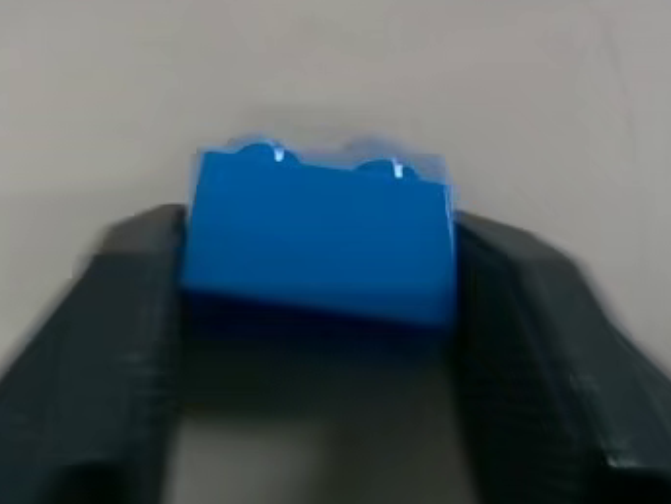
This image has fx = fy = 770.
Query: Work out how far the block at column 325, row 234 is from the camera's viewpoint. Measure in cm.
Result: Depth: 9.0cm.
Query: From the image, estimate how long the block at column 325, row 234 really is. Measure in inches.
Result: 1.2in, roughly.
